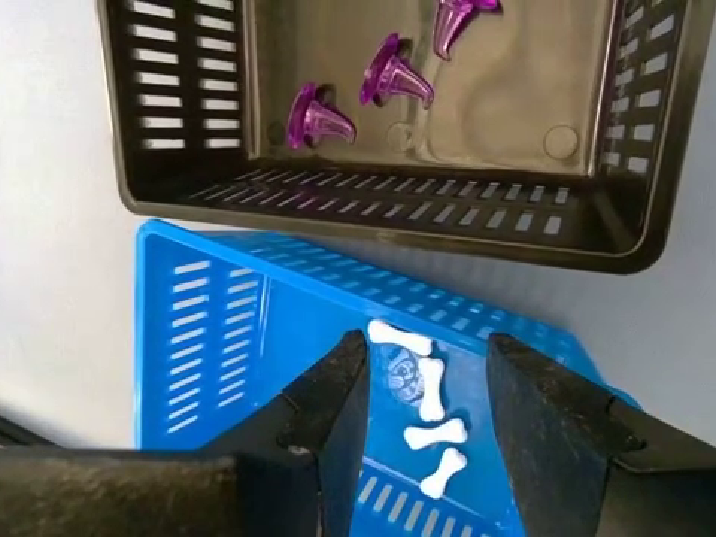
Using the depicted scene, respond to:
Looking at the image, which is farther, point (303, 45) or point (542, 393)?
point (303, 45)

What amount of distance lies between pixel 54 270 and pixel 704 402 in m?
0.315

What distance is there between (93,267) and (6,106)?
0.097 meters

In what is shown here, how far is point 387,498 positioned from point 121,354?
169 mm

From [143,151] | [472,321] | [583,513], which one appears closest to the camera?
[583,513]

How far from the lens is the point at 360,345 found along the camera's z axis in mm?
96

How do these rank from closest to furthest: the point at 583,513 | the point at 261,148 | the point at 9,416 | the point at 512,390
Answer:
the point at 583,513 → the point at 512,390 → the point at 261,148 → the point at 9,416

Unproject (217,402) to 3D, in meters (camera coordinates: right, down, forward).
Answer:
(-0.062, 0.059, 0.213)

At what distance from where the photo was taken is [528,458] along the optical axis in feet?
0.259

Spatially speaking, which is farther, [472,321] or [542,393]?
[472,321]

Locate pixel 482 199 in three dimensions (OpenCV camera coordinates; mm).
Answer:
(37, -20, 141)

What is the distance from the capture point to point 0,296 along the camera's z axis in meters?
0.311

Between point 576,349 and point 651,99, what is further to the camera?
point 576,349

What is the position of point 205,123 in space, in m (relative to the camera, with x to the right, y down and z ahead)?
(-0.056, -0.053, 0.177)

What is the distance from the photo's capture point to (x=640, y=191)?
102 mm

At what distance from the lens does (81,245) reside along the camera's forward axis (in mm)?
262

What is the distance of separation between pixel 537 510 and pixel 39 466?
71 mm

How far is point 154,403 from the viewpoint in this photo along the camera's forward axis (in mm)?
186

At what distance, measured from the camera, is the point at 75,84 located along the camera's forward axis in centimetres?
23.3

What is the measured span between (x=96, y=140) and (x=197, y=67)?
98mm

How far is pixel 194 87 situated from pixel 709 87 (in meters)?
0.159

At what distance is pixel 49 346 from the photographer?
0.301 metres

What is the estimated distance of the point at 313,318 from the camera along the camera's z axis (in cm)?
20.4
